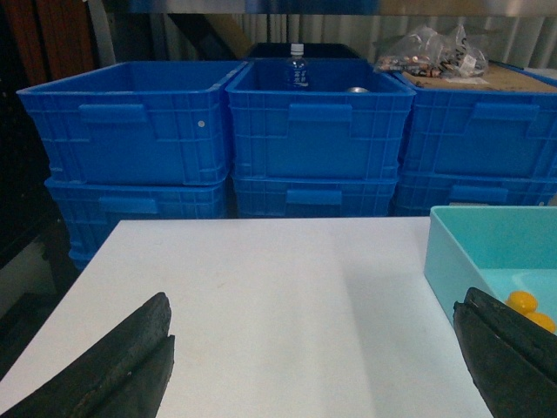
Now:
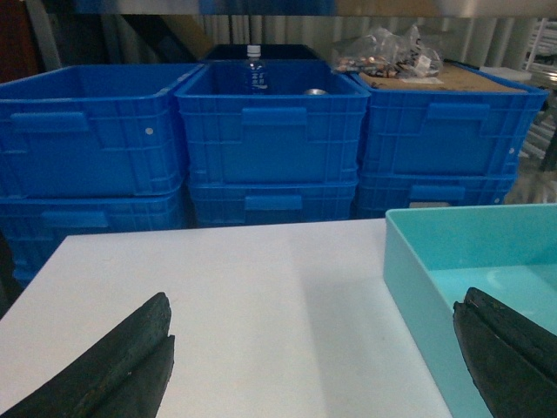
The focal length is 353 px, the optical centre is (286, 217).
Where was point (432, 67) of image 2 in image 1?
[477, 67]
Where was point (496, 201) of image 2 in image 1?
[541, 204]
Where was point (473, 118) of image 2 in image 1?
[521, 119]
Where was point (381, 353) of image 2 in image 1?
[423, 344]
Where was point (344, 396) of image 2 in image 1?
[387, 382]
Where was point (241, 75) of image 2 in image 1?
[284, 72]
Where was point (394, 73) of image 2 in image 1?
[438, 73]
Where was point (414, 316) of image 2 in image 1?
hidden
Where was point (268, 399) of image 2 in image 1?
[314, 380]
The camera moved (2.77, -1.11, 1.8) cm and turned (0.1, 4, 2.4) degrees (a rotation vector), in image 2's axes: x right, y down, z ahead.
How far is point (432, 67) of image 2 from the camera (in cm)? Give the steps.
Match in image 1: (477, 67)
Lens distortion: small
Corrected for the turn = (477, 67) rotated by (-0.1, -4, -2.4) degrees = (440, 66)
Disparity in x = 440 − 432 = 8 px, too small to triangulate
Depth by eye ≈ 81.5 cm
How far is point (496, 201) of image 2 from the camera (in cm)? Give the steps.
Match in image 1: (541, 204)
Lens distortion: small
Corrected for the turn = (541, 204) rotated by (-0.1, -4, -2.4) degrees = (505, 196)
Disparity in x = 505 − 496 = 9 px, too small to triangulate
Depth by eye ≈ 71.5 cm
